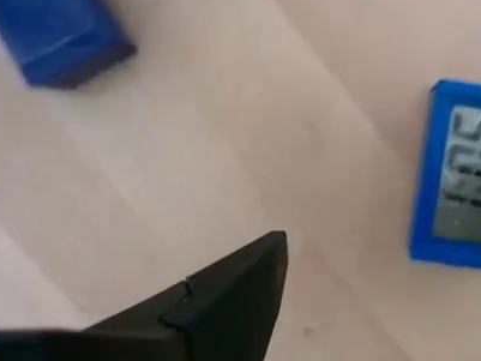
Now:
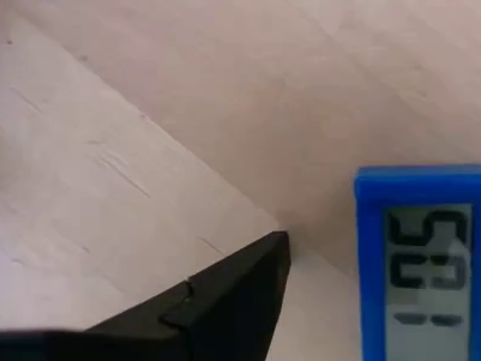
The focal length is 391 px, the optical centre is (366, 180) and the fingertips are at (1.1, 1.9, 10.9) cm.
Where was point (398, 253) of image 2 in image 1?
[455, 144]
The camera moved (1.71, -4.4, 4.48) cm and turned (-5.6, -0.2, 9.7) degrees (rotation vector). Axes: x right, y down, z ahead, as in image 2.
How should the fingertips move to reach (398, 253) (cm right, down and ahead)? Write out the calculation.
In image 1: (455, 144)
Lens distortion: small
Corrected for the turn = (455, 144) rotated by (5.6, 0.2, -9.7) degrees = (447, 90)
Parallax in y = 90 - 253 = -163 px
Pixels from centre = 90 - 180 = -90 px
Depth = (focal length * move down - pixels from centre * move ahead) / parallax = (391 * (-4.4) - (-90) * 4.48) / (-163) = (-1720.4 - (-403.2)) / (-163) = -1317.2 / (-163) = 8.1 cm
Right of the camera = (x - centre x) * depth / focal length = (398 - 366) * 8.1 / 391 = 0.7 cm
Down from the camera = (y - centre y) * depth / focal length = (253 - 180) * 8.1 / 391 = 1.5 cm
From the fingertips = (right, down, depth) - fingertips = (0.7, 1.5, 8.1) - (1.1, 1.9, 10.9) = (-0.4, -0.4, -2.8) cm
If I closed now, would that point be between the fingertips? maybe
